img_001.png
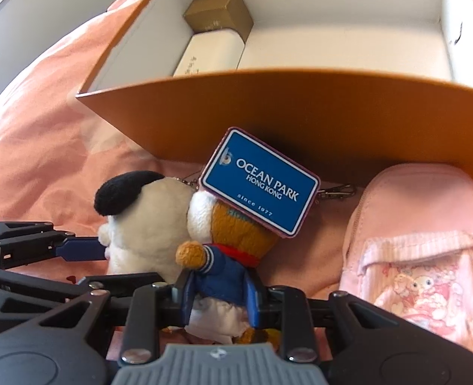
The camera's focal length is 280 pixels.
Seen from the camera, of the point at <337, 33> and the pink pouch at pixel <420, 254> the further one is the point at <337, 33>.
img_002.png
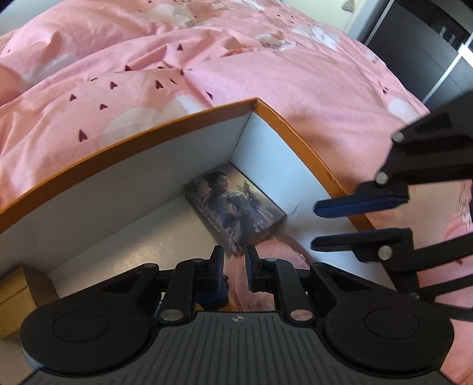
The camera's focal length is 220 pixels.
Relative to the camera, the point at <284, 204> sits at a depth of 211 millimeters.
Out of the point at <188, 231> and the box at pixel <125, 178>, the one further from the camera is the point at <188, 231>.
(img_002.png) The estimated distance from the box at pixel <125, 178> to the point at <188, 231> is 95 millimeters.
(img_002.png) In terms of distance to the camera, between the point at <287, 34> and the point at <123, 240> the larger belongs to the point at <287, 34>.
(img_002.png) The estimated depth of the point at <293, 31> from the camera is 580 millimeters.
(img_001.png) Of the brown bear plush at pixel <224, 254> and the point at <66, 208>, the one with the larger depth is the point at <66, 208>.
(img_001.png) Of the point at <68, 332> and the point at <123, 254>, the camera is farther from the point at <123, 254>.
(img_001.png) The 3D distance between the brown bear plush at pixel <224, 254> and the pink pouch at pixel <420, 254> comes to 94 millimeters.
